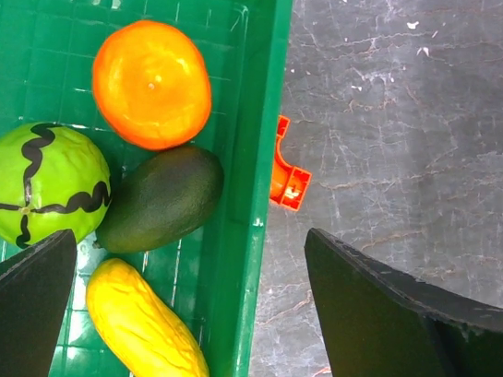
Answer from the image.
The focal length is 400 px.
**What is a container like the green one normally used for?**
It is normally used for holding and carrying things.

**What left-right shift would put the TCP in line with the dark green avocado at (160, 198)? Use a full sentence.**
The lateral offset of the dark green avocado at (160, 198) from the gripper fingertips is 20 millimeters left.

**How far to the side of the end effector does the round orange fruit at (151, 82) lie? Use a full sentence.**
The sideways correction needed to align the end effector with the round orange fruit at (151, 82) is 25 millimeters left.

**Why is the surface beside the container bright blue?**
The surface isn't blue; it is grey with a veined, stone-like pattern.

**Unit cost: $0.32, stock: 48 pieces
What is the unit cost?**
$0.32

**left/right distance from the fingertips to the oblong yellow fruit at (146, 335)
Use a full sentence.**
The side offset from the fingertips to the oblong yellow fruit at (146, 335) works out to 30 millimeters left.

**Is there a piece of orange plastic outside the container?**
Yes, an orange plastic piece is lying on the grey surface.

